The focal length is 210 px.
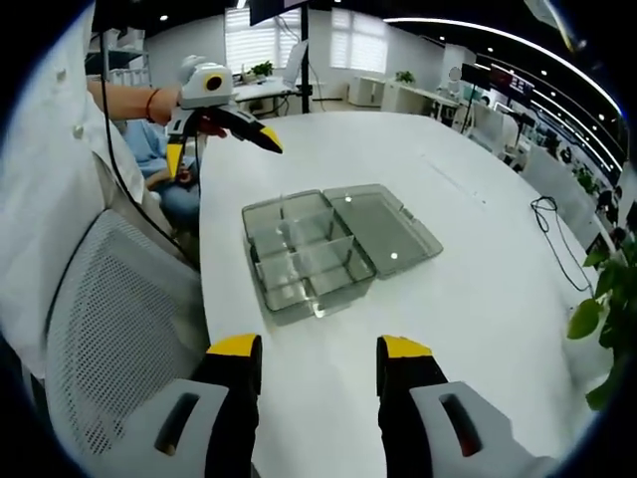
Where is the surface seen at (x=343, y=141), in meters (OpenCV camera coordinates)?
(0.071, -0.294, 0.554)

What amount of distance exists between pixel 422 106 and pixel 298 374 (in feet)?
14.84

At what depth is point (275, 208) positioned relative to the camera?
295 millimetres

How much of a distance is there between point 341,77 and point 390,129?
15.307ft

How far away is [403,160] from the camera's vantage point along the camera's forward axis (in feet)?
1.62

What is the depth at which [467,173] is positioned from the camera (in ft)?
1.61

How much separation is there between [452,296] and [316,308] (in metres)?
0.19

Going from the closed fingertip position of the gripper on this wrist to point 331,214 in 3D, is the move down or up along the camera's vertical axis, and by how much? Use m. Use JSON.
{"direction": "up", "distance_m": 0.100}

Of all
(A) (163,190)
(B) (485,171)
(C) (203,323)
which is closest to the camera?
(C) (203,323)

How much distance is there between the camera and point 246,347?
0.09 m

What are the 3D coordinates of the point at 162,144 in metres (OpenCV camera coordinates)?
(-0.842, -0.534, 0.810)

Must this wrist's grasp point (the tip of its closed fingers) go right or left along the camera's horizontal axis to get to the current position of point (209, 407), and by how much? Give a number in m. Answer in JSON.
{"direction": "left", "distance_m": 0.039}

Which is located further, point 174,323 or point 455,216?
point 455,216

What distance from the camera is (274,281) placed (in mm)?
240

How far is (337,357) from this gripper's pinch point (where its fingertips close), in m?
0.09

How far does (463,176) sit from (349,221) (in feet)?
1.44

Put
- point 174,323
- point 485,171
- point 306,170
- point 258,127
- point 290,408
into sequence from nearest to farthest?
point 290,408 → point 174,323 → point 258,127 → point 306,170 → point 485,171

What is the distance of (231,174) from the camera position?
0.43m

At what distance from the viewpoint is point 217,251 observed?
0.28m

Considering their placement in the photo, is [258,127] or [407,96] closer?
[258,127]

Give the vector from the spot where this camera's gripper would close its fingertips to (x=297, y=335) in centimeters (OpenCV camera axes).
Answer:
(-2.8, 3.6, 8.5)

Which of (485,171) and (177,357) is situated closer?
(177,357)

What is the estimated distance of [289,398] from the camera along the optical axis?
0.537 ft

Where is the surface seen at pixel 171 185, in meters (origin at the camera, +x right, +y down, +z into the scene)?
(-0.708, -0.280, 0.806)

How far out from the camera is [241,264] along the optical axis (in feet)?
0.89

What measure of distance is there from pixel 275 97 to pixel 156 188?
685mm

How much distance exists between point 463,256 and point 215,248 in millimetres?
388
